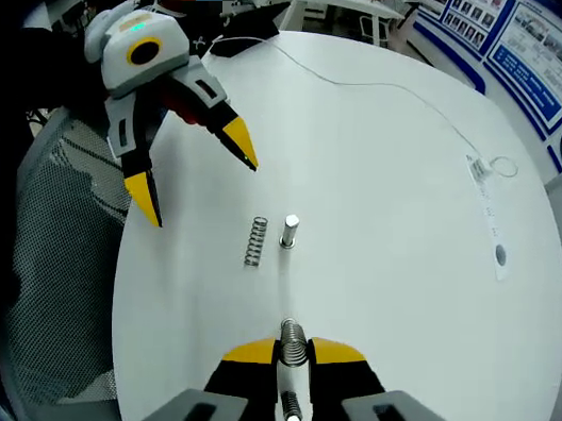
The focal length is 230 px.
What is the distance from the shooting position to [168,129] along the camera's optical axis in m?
0.31

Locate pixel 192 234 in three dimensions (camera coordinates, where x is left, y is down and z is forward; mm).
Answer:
(101, 25, 240)

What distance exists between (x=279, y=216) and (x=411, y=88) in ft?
1.56

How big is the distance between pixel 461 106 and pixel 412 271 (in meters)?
0.57

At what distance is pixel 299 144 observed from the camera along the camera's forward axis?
1.000 feet

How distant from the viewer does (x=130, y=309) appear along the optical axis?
19.6cm

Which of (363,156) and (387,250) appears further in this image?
(363,156)

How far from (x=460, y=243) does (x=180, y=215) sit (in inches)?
15.17

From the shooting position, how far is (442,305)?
212mm

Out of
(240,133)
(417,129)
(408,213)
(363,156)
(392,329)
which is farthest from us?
(417,129)

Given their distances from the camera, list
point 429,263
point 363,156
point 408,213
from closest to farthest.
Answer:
point 429,263 → point 408,213 → point 363,156

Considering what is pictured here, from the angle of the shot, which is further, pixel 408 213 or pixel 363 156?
pixel 363 156

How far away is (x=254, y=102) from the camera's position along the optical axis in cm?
34.4

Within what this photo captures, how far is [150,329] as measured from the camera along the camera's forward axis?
0.621 feet

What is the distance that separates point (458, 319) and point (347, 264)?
0.605ft

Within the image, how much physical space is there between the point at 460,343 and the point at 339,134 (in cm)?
35.3

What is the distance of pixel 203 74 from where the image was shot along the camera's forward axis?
170 millimetres

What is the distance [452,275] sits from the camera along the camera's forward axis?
0.755 feet

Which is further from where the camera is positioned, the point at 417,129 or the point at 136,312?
the point at 417,129

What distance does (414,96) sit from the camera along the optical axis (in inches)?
16.14

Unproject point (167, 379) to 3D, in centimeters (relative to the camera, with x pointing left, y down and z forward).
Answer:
(12.6, 17.4, 16.6)

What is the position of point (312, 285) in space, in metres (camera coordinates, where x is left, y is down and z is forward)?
(-0.032, 0.077, 0.222)

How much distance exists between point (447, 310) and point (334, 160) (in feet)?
0.84
